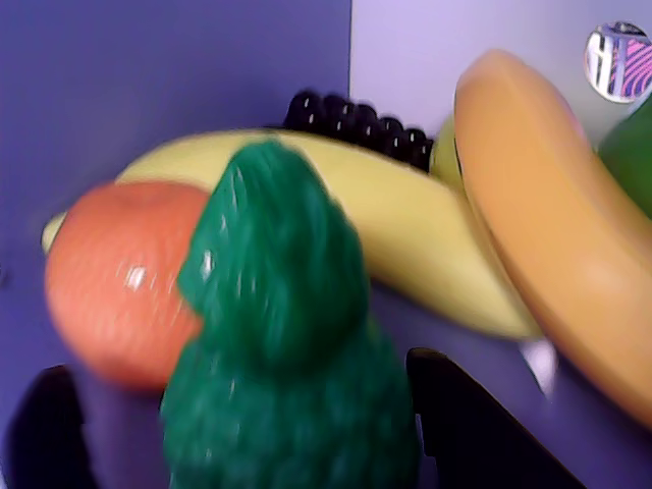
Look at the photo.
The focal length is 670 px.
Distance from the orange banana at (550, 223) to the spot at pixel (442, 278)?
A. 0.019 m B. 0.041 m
B

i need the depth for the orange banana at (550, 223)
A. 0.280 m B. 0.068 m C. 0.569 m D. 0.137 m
D

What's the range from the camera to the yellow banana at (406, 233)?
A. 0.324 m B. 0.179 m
B

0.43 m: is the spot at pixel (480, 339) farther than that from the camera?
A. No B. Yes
A

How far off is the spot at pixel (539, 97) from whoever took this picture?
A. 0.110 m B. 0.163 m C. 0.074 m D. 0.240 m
B

